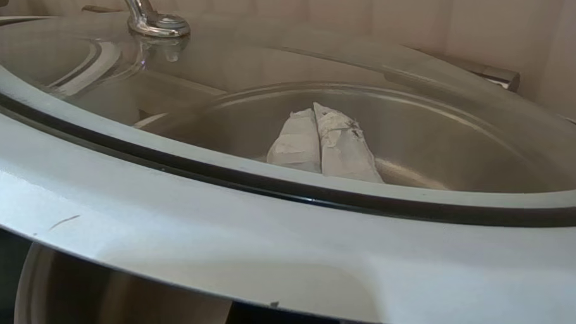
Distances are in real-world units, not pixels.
Input: Measure the straight-line distance from the spot at pixel (564, 95) to the spot at pixel (448, 12). Tell me briefly.
Output: roughly 4.6 inches
Input: In terms of distance from the camera, does the spot at pixel (564, 95) exceed the spot at pixel (32, 6)? Write 1 for yes and 0 for no.
Output: 0
Input: please estimate depth for the spot at pixel (448, 12)
Tell me briefly.
Output: It's roughly 13.8 inches from the lens.
Input: i need the depth for the spot at pixel (508, 43)
Tell me briefly.
Output: Around 13.1 inches.
Input: What's the depth to the spot at pixel (566, 80)? Tell me briefly.
Output: Its depth is about 12.6 inches.
